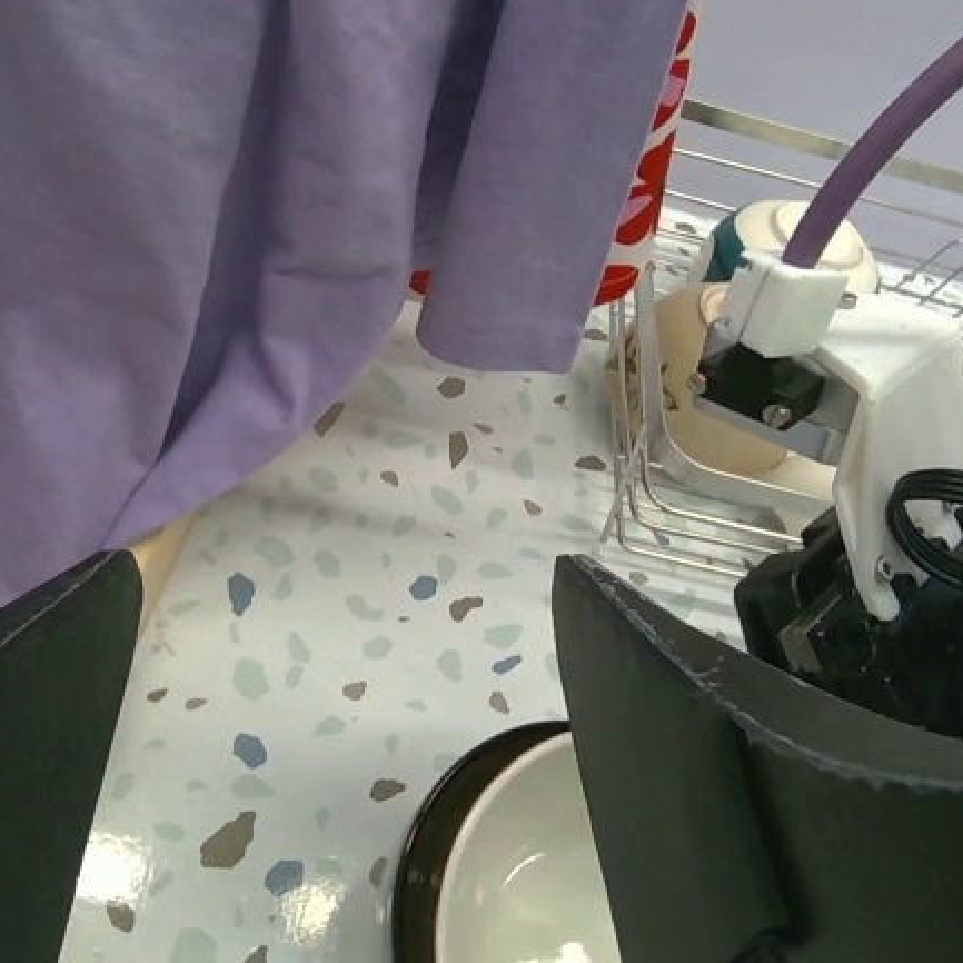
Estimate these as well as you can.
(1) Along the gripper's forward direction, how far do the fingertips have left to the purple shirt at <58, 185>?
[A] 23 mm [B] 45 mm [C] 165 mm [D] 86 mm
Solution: [C] 165 mm
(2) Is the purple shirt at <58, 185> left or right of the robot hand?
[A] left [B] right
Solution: [A] left
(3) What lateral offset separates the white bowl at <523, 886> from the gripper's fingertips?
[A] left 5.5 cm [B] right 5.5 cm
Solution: [B] right 5.5 cm
